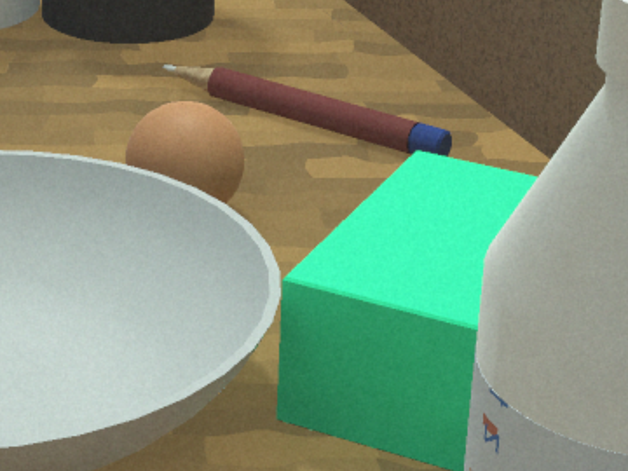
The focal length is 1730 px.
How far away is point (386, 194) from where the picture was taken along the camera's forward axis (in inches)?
19.80

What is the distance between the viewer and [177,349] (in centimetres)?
48.5

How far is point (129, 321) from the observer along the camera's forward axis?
50.4 centimetres

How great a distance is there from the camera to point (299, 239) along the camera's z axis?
573 mm

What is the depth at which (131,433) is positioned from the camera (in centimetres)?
40.6

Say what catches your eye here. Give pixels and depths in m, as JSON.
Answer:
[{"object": "marker", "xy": [318, 110], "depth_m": 0.650}]

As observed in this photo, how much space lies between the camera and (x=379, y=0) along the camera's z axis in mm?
758
